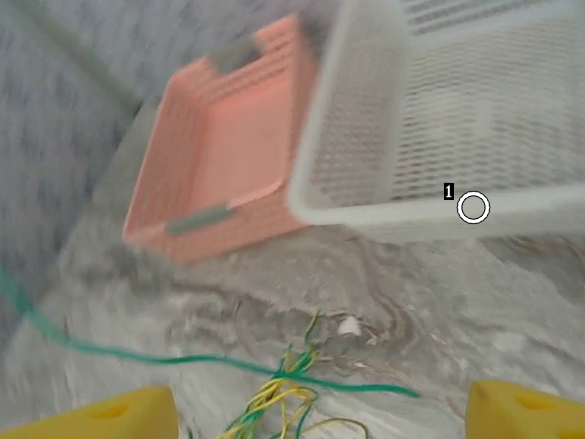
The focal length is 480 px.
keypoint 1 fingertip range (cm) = 23
